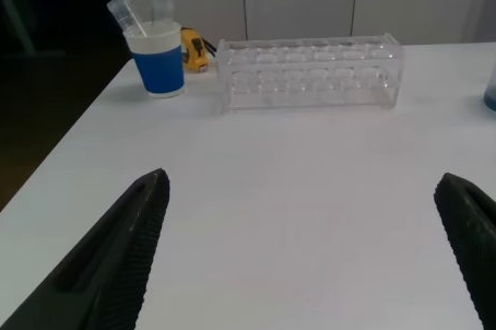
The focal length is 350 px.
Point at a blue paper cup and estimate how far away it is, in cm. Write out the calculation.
Position in the image: (155, 48)
Opposite edges: (150, 23), (162, 97)
Span in the image = √((162 - 150)² + (97 - 23)²) = 75 px
Real span ≈ 10.0 cm
Distance = focal length × real span / span in the image = 350 × 10.0 / 75 = 46.7 cm
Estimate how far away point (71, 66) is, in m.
2.73
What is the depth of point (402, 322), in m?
0.24
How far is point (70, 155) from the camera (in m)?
0.42
